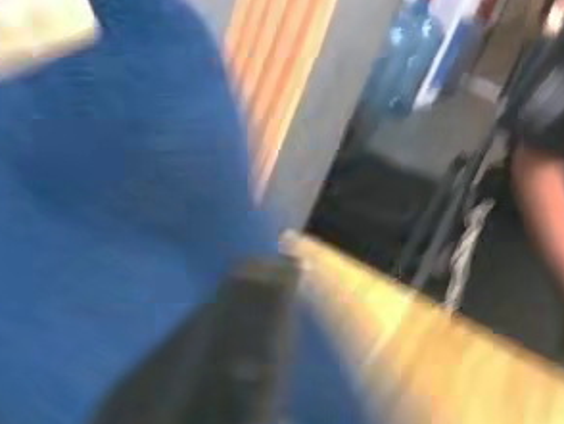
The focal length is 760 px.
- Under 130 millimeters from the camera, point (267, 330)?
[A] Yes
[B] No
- A
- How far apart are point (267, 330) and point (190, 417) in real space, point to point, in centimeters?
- 1.6 centimeters
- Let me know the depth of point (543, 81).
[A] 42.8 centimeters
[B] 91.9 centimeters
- B
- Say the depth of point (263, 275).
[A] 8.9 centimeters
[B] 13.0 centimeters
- A
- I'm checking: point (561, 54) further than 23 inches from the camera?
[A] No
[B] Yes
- B
